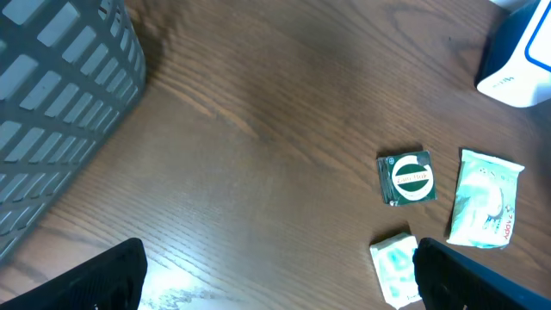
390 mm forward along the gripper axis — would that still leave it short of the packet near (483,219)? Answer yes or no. no
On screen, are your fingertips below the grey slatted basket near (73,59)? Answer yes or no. yes
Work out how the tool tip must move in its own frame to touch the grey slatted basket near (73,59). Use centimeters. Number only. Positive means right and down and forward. -12.7, -5.0, +11.1
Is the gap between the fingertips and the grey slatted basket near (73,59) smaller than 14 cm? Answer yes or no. no
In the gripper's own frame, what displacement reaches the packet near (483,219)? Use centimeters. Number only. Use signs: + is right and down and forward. +26.1, +15.4, +21.0
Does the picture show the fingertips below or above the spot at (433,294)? above
